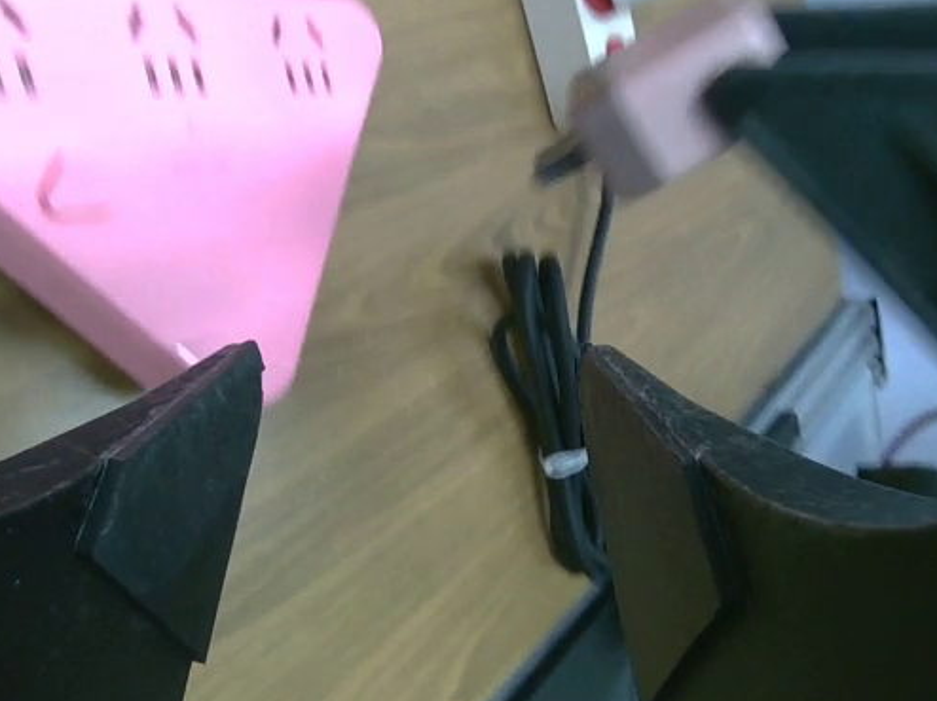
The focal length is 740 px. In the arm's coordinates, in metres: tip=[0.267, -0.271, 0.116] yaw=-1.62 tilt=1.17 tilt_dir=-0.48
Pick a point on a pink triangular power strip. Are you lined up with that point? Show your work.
Pink triangular power strip: pixel (137, 135)
Spot straight below the gripper: (185, 356)
Offset right in the picture: about -0.032 m
Offset up in the picture: about 0.054 m
Picture right, in the arm's axes = (cos(yaw), sin(yaw)) = (cos(-1.62), sin(-1.62)) = (-0.049, -0.999)
Picture up, in the arm's axes = (-sin(yaw), cos(yaw)) = (0.999, -0.049)
Move = offset right * picture right + offset up * picture up = -0.032 * (-0.049, -0.999) + 0.054 * (0.999, -0.049) = (0.056, 0.029) m
Goal = tip + move = (0.267, -0.271) + (0.056, 0.029) = (0.323, -0.242) m
Length of the move = sqrt(0.056^2 + 0.029^2) = 0.063 m
Lined up (within 0.02 m)? 0.063 >= 0.02, so no
